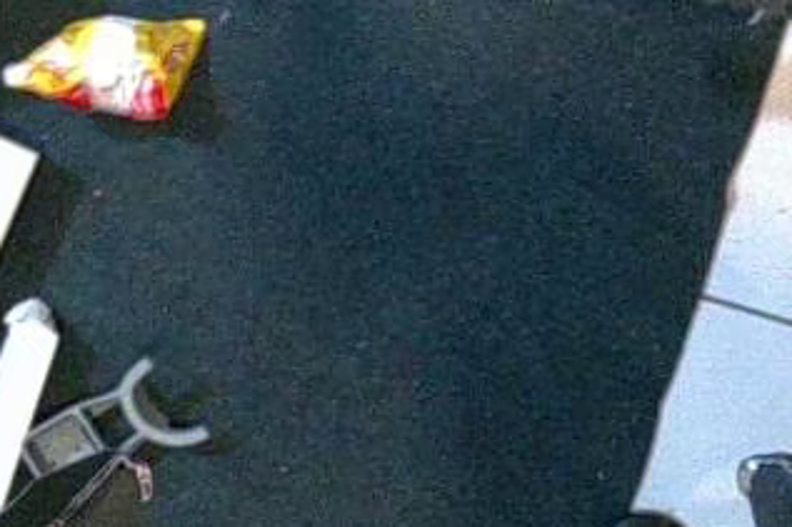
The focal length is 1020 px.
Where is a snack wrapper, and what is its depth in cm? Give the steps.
Location: (108, 66)
Edge pixels: (16, 62), (188, 72)
Size in pixels = sqrt((188 - 16)^2 + (72 - 62)^2) = 172 px
Real size ≈ 10.8 cm
Depth = focal length * real size / size in pixels = 1020 * 10.8 / 172 = 64.0 cm
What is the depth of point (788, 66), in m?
0.644
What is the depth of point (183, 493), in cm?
68.8
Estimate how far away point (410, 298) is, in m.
0.669
